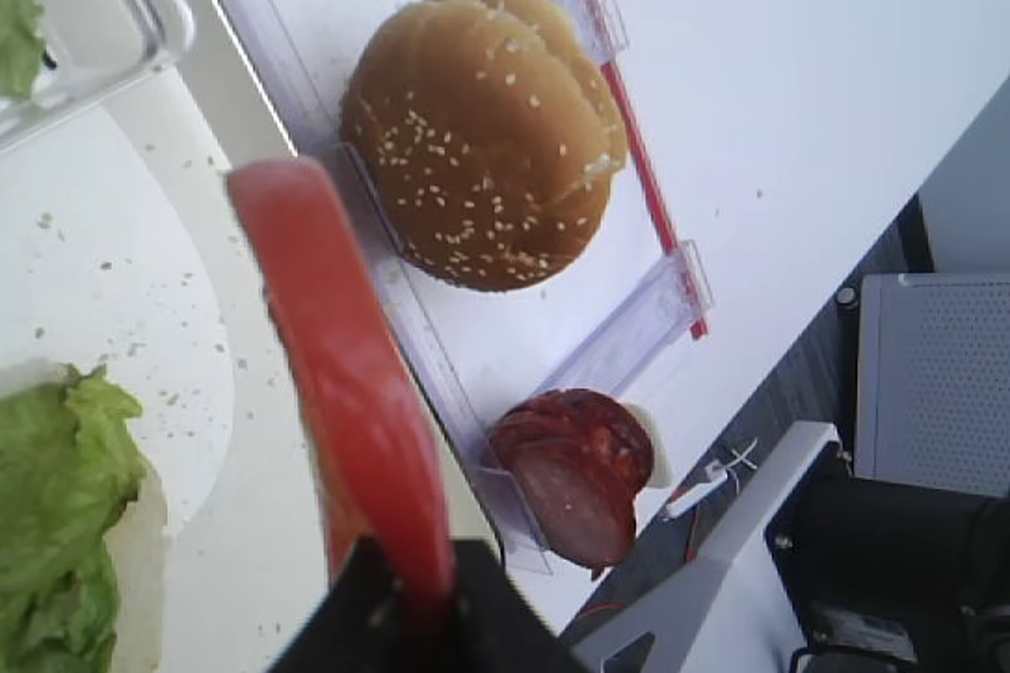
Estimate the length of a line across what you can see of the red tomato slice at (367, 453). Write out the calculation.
True size ≈ 5.8 cm
Edge pixels: (288, 159), (413, 620)
Apparent size = sqrt((413 - 288)^2 + (620 - 159)^2) = 478 px
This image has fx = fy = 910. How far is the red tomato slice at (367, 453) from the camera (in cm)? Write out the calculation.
Distance = focal length * true size / apparent size = 910 * 5.8 / 478 = 11.0 cm
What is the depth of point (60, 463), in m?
0.225
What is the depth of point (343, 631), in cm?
9.1
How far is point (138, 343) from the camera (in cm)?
27.2
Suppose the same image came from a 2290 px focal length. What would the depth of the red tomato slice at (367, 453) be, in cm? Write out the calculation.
Distance = focal length * true size / apparent size = 2290 * 5.8 / 478 = 27.8 cm
